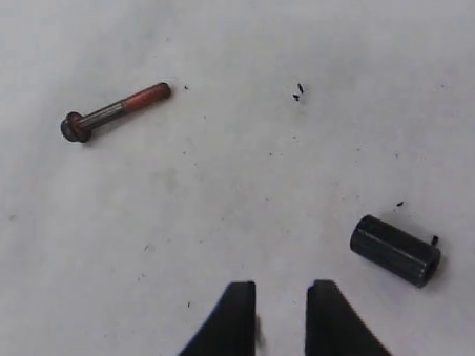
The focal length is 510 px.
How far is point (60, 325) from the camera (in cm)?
29.4
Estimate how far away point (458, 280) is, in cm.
20.7
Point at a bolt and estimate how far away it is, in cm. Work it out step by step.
Location: (117, 110)
Edges: (62, 135), (167, 83)
Span in the image = sqrt((167 - 62)^2 + (135 - 83)^2) = 117 px
Physical span ≈ 7.5 cm
Depth = focal length * physical span / span in the image = 510 * 7.5 / 117 = 32.7 cm
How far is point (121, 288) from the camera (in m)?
0.28
